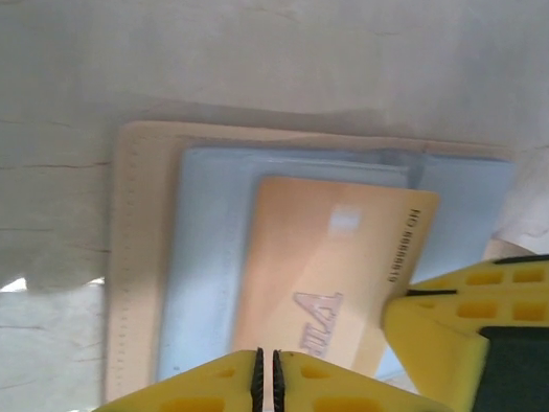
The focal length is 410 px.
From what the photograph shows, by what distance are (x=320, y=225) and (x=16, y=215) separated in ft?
0.25

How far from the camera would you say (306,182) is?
0.375ft

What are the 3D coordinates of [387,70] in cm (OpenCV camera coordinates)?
(3.4, -4.1, 12.5)

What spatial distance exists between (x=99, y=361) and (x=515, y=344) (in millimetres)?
106

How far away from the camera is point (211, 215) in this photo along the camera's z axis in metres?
0.11

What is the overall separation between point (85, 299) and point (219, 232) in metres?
0.04

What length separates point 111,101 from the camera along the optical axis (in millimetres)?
90

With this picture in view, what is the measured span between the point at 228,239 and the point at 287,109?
39 millimetres

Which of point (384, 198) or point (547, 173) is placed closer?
point (384, 198)

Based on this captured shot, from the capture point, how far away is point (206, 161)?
10.3cm

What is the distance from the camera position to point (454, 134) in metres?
0.15

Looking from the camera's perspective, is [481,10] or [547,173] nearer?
[481,10]

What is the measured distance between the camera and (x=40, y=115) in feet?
0.28

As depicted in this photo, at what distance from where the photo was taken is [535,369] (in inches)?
3.64

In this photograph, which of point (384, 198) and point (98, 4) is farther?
point (384, 198)

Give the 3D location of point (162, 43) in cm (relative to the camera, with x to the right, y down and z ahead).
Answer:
(-2.5, -3.6, 9.1)

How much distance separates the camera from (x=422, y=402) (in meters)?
0.07

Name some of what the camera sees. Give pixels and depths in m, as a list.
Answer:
- orange credit card [336,268]: 0.125 m
